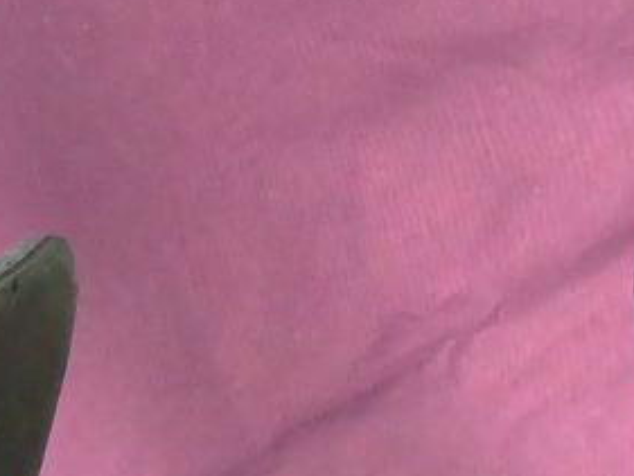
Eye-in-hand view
How far does the camera sit from the spot at (190, 206)?
approx. 11.3 inches
How far back from the lens is the spot at (540, 344)?
approx. 12.1 inches
I'd like the distance from the camera to the spot at (414, 260).
approx. 11.7 inches
I want to know how far the spot at (177, 386) is from the camera.
approx. 11.5 inches
